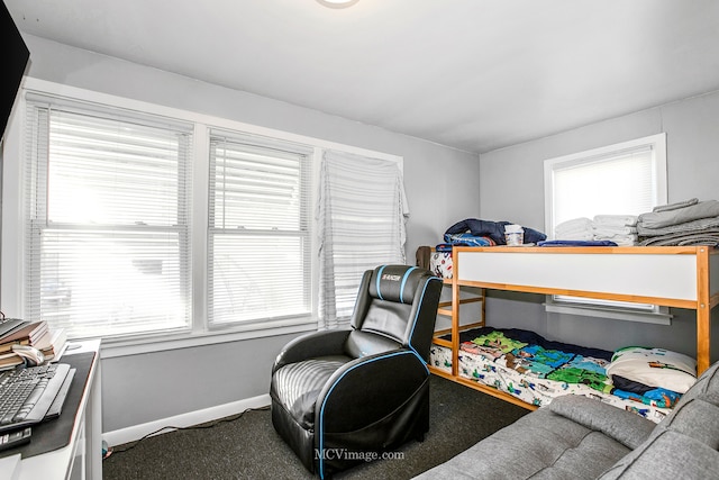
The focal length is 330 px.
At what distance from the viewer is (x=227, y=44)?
2000mm

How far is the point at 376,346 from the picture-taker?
2.28 metres

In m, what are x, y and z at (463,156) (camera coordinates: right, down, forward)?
(1.28, -1.03, 4.12)

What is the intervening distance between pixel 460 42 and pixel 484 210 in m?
2.58

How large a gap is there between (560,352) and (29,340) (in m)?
3.60

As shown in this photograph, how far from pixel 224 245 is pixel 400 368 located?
1.57m

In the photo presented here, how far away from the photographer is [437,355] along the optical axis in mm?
3281

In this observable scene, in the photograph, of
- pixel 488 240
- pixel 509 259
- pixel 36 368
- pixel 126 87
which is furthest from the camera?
pixel 488 240

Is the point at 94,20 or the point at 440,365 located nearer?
the point at 94,20

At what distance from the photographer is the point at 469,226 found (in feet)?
11.5

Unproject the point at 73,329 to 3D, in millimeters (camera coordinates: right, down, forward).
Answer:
(-1746, 549, 2037)

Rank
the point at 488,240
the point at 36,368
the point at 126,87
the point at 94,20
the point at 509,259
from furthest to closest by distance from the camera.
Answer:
the point at 488,240 → the point at 509,259 → the point at 126,87 → the point at 94,20 → the point at 36,368

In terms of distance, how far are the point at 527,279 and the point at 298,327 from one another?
1.94 meters

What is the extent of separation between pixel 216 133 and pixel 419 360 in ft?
7.07

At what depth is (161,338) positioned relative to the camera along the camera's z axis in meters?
2.24

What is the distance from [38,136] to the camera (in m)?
1.95

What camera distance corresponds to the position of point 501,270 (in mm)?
2877

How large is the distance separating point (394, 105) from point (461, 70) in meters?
0.69

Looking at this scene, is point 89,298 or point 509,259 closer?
point 89,298

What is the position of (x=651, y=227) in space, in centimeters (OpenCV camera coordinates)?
(196, -8, 224)

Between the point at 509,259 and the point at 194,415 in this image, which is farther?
the point at 509,259

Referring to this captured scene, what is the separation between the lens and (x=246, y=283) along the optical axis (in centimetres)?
262

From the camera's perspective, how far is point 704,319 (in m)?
1.88
